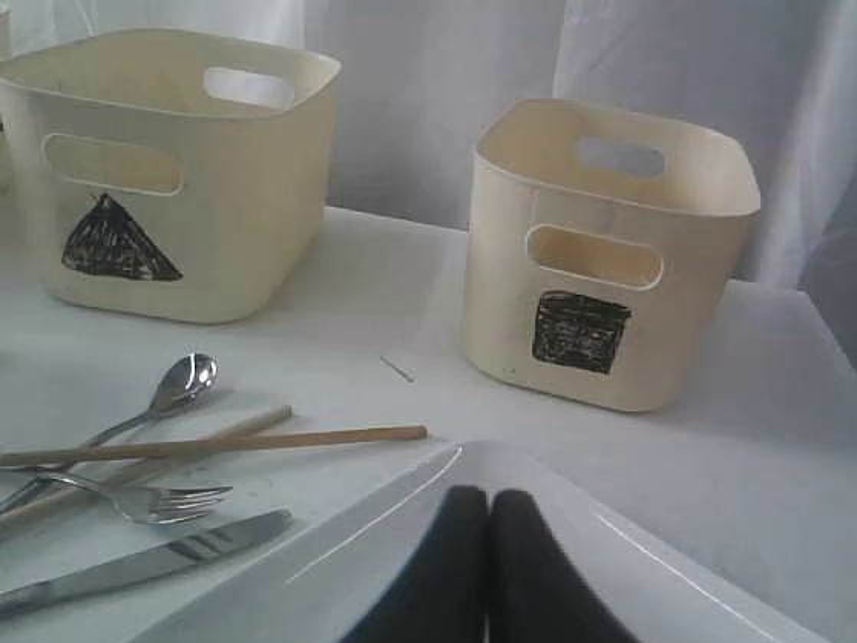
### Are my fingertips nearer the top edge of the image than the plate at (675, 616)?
yes

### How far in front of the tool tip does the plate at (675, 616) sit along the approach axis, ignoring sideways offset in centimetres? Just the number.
17

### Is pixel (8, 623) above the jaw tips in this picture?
no

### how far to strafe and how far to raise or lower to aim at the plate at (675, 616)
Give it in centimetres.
right 9 / down 16

